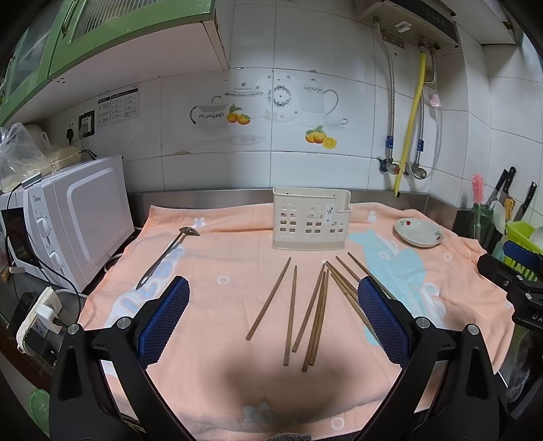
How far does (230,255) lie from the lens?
47.9 cm

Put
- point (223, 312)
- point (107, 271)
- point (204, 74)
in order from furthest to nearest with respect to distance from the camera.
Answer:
point (204, 74) > point (107, 271) > point (223, 312)

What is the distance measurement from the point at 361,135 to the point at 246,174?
381 mm

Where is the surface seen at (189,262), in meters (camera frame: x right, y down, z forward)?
(-0.183, 0.093, 0.424)

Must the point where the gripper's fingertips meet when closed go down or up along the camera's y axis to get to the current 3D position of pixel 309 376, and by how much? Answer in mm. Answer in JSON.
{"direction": "down", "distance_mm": 173}

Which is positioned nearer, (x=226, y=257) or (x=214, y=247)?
(x=226, y=257)

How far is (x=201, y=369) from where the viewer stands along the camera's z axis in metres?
0.216

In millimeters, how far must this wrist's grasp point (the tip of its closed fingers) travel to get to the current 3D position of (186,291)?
55

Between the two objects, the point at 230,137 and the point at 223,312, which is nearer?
the point at 223,312

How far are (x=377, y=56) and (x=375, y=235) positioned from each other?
0.602 metres

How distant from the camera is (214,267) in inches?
16.86

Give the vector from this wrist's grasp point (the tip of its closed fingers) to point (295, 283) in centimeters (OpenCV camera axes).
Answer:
(4.4, 9.2, 26.9)

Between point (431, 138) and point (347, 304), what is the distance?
712 mm

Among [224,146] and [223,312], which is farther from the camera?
[224,146]

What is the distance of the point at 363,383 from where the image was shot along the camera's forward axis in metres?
0.195

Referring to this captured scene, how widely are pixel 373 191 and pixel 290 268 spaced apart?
406 mm

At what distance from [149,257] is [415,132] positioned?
35.10 inches

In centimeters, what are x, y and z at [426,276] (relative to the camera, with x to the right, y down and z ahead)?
(37.1, 13.8, 39.3)

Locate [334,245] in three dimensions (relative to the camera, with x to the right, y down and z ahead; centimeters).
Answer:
(15.8, 6.7, 52.0)

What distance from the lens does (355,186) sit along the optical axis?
648 millimetres

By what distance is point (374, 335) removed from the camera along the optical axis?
26.9 cm

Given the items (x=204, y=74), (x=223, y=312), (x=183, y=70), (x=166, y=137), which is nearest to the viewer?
(x=223, y=312)

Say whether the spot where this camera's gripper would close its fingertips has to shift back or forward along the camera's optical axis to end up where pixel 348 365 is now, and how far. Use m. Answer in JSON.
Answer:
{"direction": "forward", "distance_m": 0.098}

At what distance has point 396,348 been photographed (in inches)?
2.38

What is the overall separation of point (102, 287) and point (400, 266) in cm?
69.6

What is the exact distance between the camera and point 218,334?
278 millimetres

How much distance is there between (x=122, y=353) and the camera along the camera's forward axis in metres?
0.045
